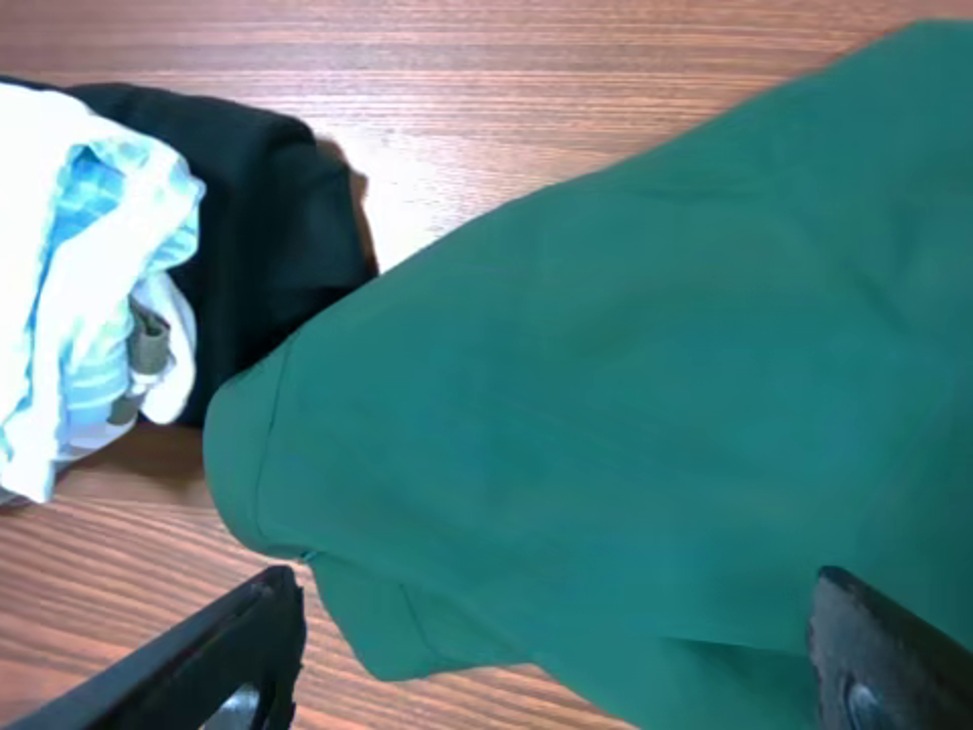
How far is the green garment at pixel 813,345 displaced sideways from the gripper fingers, in centimeters? No need to be exact. Leave out the unit. Count right as positive.
11
How far is the dark cloth at pixel 278,264 displaced sideways from the gripper fingers, in centimeters? No need to be exact. Leave out the unit. Use signs: + is right.
-13
How much distance separates the camera from the green garment, in centimeters? No need to be exact. Leave out the unit.
30
